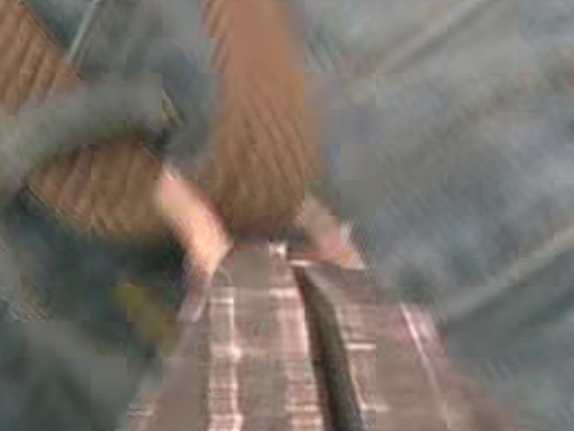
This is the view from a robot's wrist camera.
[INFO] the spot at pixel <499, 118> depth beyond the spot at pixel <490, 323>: 3.3cm
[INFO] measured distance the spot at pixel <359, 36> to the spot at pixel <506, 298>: 8.5cm
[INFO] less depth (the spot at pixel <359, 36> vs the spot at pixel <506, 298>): the spot at pixel <506, 298>
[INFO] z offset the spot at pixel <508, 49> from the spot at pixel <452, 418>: 17.2cm
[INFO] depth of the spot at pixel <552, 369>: 18.9cm
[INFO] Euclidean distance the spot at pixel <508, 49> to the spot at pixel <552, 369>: 9.3cm
